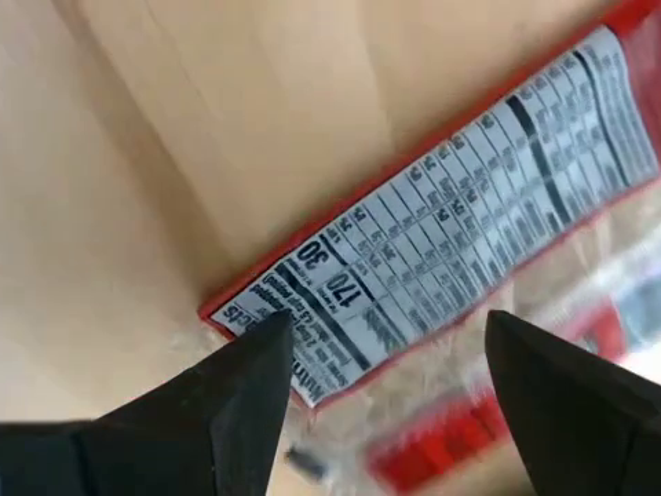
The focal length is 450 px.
Test item: indicate whether the popcorn bag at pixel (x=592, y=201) is located left or right of the gripper.
Options: left | right
right
Compute the up-down displacement of the popcorn bag from the gripper's pointing axis in the tool frame.
Options: up 2.5 centimetres | down 2.5 centimetres
up 2.5 centimetres
In the direction the gripper is pointing, how far off is the popcorn bag?
Options: 0.3 centimetres | 2.3 centimetres | 0.6 centimetres | 1.1 centimetres
2.3 centimetres
